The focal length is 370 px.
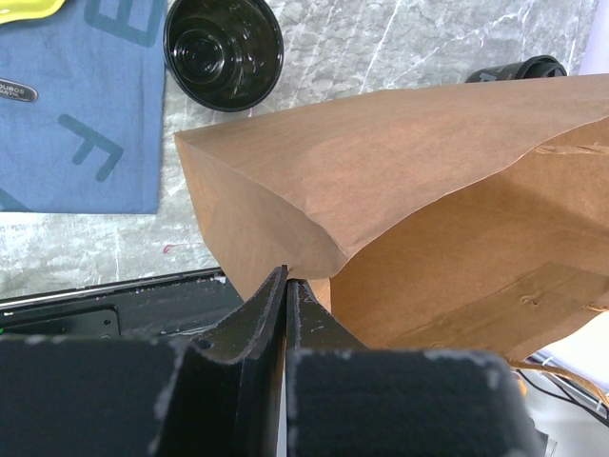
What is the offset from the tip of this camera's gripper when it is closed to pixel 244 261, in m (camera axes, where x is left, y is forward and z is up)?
(0.031, 0.084, -0.001)

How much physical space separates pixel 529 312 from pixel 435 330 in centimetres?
6.3

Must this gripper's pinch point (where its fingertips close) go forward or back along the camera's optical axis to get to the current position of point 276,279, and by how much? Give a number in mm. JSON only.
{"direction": "back", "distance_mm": 22}

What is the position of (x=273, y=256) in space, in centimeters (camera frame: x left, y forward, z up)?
(1.4, 18.0, -1.2)

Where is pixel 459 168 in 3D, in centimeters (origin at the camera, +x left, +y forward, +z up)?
(-6.0, 14.2, 2.4)

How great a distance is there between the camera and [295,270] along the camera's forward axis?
0.152 metres

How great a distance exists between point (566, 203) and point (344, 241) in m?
0.269

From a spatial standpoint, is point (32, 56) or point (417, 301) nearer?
point (417, 301)

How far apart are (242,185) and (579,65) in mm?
715

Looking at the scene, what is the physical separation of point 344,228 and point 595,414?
0.864 meters

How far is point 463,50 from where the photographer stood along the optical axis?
1.646 feet

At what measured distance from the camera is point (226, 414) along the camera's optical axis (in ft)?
0.172

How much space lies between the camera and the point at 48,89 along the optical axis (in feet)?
1.001

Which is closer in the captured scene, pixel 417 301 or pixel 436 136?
pixel 436 136

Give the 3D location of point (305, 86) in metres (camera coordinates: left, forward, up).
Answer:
(-0.003, 0.414, 0.161)

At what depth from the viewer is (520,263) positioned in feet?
0.937

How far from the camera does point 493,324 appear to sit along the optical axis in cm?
24.0

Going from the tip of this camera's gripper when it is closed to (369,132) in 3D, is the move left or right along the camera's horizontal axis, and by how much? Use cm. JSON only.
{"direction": "right", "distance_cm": 4.0}

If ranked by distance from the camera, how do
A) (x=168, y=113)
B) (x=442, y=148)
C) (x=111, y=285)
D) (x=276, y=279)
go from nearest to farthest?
(x=276, y=279), (x=442, y=148), (x=168, y=113), (x=111, y=285)

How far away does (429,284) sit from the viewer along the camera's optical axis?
0.918 ft

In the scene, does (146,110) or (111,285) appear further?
(111,285)

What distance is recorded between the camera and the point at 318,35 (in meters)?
0.402

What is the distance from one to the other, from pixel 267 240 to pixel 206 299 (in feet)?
0.936

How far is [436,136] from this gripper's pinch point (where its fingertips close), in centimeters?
9.4

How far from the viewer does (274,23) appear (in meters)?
0.280

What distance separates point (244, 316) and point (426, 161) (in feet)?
0.331

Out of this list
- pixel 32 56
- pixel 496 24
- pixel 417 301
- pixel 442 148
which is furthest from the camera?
pixel 496 24
